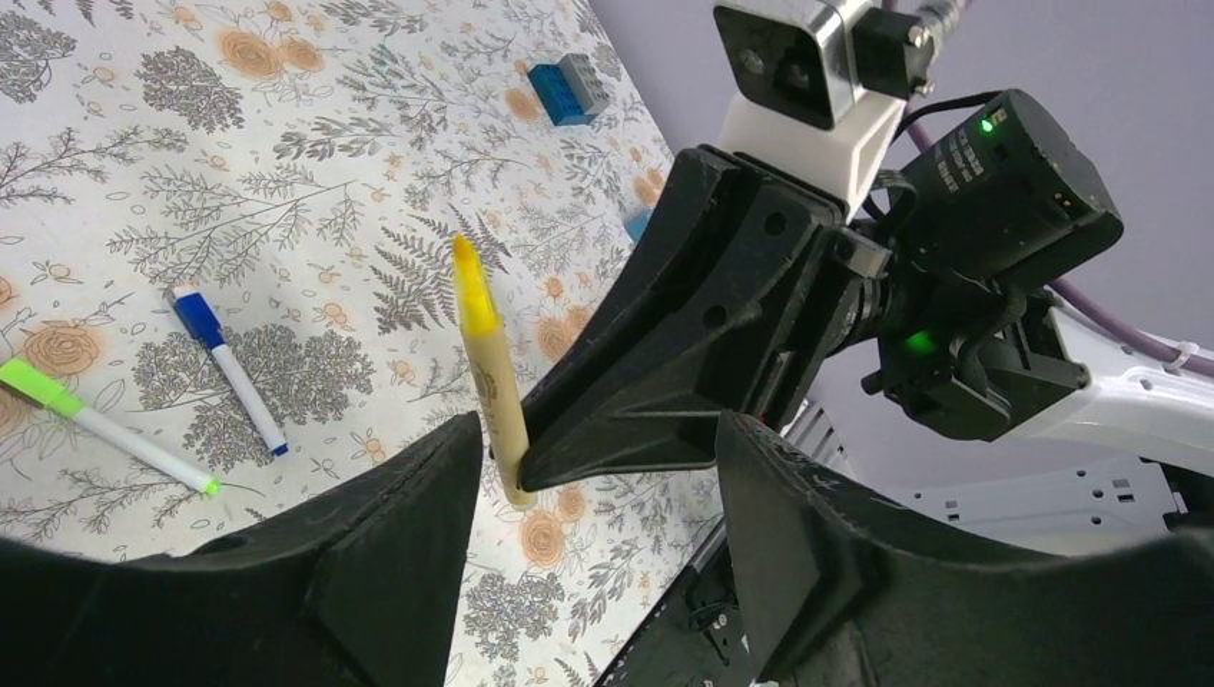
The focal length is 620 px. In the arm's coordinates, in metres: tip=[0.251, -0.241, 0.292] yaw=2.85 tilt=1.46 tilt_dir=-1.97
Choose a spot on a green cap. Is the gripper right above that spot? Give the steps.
Green cap: at (42, 388)
Spot straight below the gripper: (252, 586)
Offset right in the picture ≈ -0.117 m
Offset up in the picture ≈ 0.071 m
Picture right, in the arm's axes = (cos(yaw), sin(yaw)) = (cos(2.85), sin(2.85)) = (-0.958, 0.287)
Picture up, in the arm's axes = (-sin(yaw), cos(yaw)) = (-0.287, -0.958)
Move = offset right · picture right + offset up · picture up = -0.117 · (-0.958, 0.287) + 0.071 · (-0.287, -0.958) = (0.092, -0.102) m
Goal = tip + move = (0.251, -0.241) + (0.092, -0.102) = (0.343, -0.343) m
Length of the move = √(0.092² + (-0.102)²) = 0.137 m
Lined up (within 0.02 m)? 0.137 ≥ 0.02, so no
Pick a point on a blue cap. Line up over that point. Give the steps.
Blue cap: at (198, 317)
Spot straight below the gripper: (252, 586)
Offset right in the picture ≈ -0.071 m
Offset up in the picture ≈ 0.133 m
Picture right, in the arm's axes = (cos(yaw), sin(yaw)) = (cos(2.85), sin(2.85)) = (-0.958, 0.287)
Picture up, in the arm's axes = (-sin(yaw), cos(yaw)) = (-0.287, -0.958)
Move = offset right · picture right + offset up · picture up = -0.071 · (-0.958, 0.287) + 0.133 · (-0.287, -0.958) = (0.030, -0.148) m
Goal = tip + move = (0.251, -0.241) + (0.030, -0.148) = (0.281, -0.389) m
Length of the move = √(0.030² + (-0.148)²) = 0.151 m
Lined up before moving (within 0.02 m)? 0.151 ≥ 0.02, so no
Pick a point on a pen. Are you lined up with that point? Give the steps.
Pen: at (483, 365)
Spot straight below the gripper: (252, 586)
Offset right in the picture ≈ -0.022 m (measured in the arm's xy plane; from this camera angle, the point appears right of the landing spot)
Offset up in the picture ≈ 0.017 m
Picture right, in the arm's axes = (cos(yaw), sin(yaw)) = (cos(2.85), sin(2.85)) = (-0.958, 0.287)
Picture up, in the arm's axes = (-sin(yaw), cos(yaw)) = (-0.287, -0.958)
Move = offset right · picture right + offset up · picture up = -0.022 · (-0.958, 0.287) + 0.017 · (-0.287, -0.958) = (0.016, -0.023) m
Goal = tip + move = (0.251, -0.241) + (0.016, -0.023) = (0.267, -0.264) m
Length of the move = √(0.016² + (-0.023)²) = 0.028 m
Lined up (within 0.02 m)? 0.028 ≥ 0.02, so no
